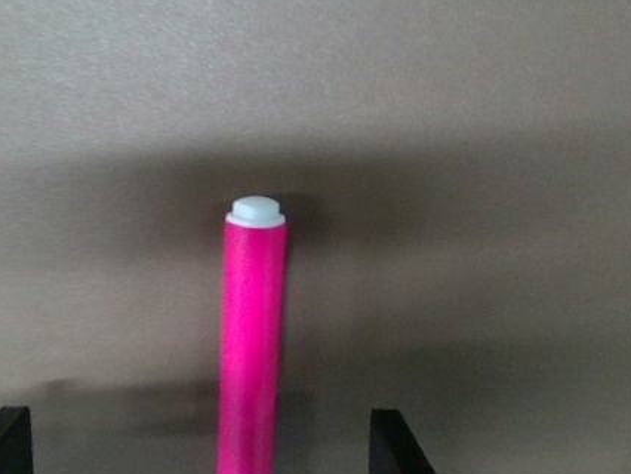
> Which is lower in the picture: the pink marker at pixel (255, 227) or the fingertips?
the fingertips
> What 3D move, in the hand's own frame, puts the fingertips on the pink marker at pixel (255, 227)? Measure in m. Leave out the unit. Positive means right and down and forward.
[0.014, -0.058, -0.018]
